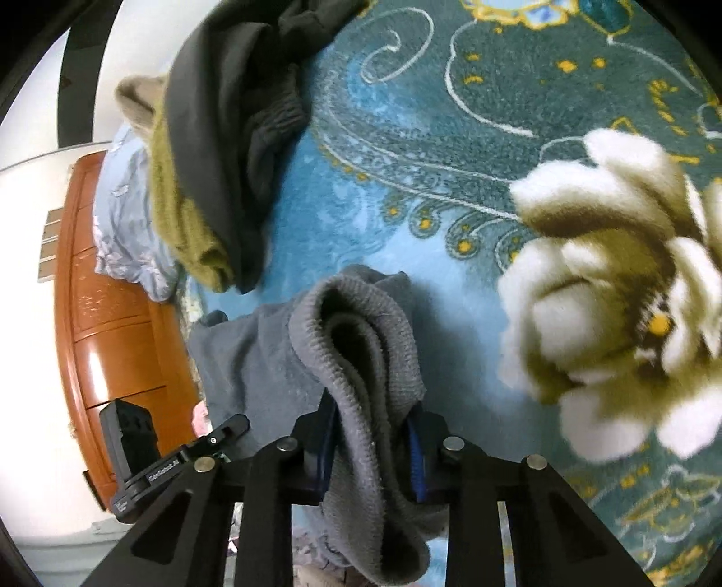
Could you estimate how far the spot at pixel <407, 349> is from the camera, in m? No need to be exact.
Close to 0.10 m.
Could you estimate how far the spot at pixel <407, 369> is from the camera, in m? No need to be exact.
Close to 0.10 m.
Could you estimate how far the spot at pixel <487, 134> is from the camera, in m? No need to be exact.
Close to 0.11 m.
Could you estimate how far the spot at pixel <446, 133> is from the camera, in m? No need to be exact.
Close to 0.12 m.
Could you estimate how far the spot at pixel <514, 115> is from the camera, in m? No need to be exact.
Close to 0.09 m.
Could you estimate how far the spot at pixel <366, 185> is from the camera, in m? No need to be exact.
Close to 0.17 m.
